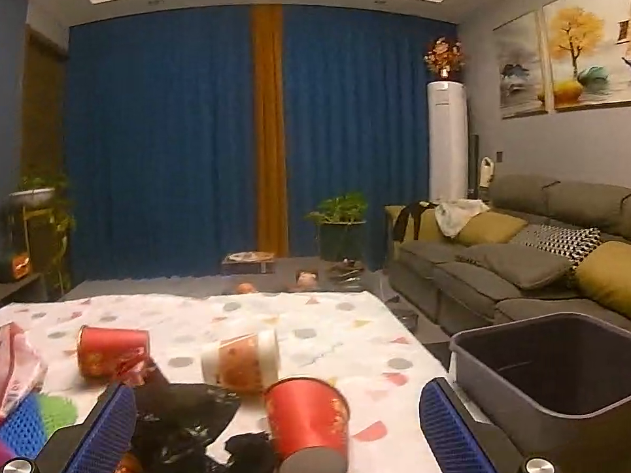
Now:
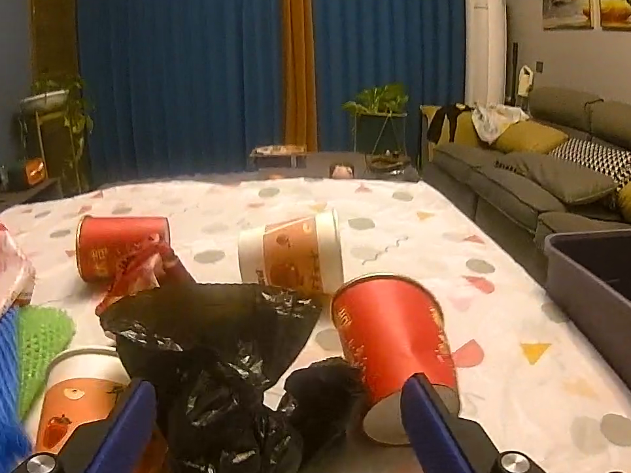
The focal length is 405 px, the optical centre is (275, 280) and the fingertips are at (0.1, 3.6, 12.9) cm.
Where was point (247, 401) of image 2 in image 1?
[197, 450]
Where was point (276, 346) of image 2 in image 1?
[216, 421]
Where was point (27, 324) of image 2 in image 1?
[43, 406]
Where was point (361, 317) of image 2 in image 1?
[280, 406]
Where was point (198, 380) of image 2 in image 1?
[168, 437]
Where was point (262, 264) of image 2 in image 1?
[218, 369]
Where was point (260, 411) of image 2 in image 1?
[205, 458]
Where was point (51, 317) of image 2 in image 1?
[61, 402]
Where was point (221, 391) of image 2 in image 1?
[182, 444]
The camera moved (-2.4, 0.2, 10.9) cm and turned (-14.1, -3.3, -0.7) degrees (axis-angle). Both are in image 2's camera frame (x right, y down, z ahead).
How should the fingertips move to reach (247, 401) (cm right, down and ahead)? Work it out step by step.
Same point in image 1: (197, 450)
Lens distortion: too large to triangulate
Depth by eye ≈ 13.7 cm
Right of the camera = (x - centre x) * depth / focal length = (247 - 275) * 13.7 / 405 = -0.9 cm
Down from the camera = (y - centre y) * depth / focal length = (401 - 280) * 13.7 / 405 = 4.1 cm
Offset = (right, down, depth) - fingertips = (-0.9, 4.1, 13.7) - (0.1, 3.6, 12.9) = (-1.0, 0.5, 0.8) cm
Would the fingertips close on that exact spot? maybe
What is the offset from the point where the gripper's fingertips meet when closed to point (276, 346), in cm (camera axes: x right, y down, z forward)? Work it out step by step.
Same point in image 1: (216, 421)
Lens distortion: too large to triangulate
Depth by eye ≈ 15.0 cm
Right of the camera = (x - centre x) * depth / focal length = (276 - 275) * 15.0 / 405 = 0.0 cm
Down from the camera = (y - centre y) * depth / focal length = (346 - 280) * 15.0 / 405 = 2.4 cm
Offset = (right, down, depth) - fingertips = (0.0, 2.4, 15.0) - (0.1, 3.6, 12.9) = (-0.1, -1.2, 2.1) cm
Would the fingertips close on that exact spot? no
